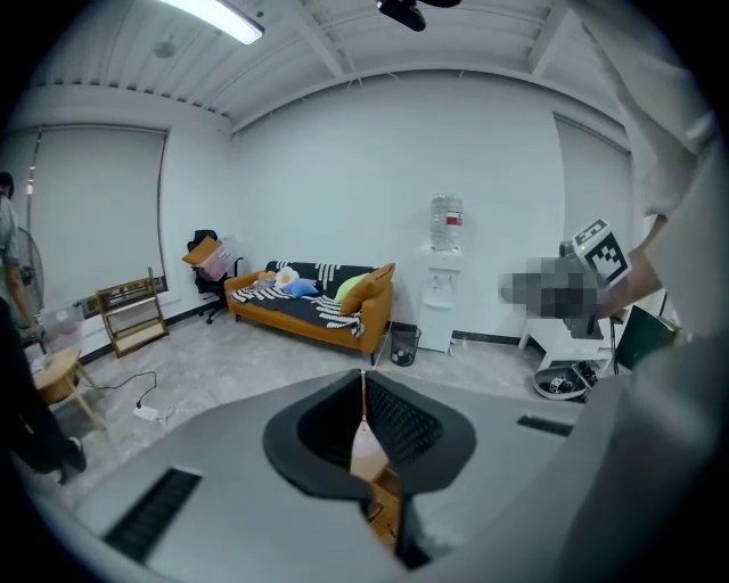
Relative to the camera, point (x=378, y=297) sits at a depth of 3.9 ft.
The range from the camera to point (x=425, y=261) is 4.3 ft.
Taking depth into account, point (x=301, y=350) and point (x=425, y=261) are 4.3 ft apart.
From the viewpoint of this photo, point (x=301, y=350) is 4.7 ft away.
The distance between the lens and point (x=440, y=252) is 4.2 ft.
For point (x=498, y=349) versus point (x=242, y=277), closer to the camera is point (x=498, y=349).
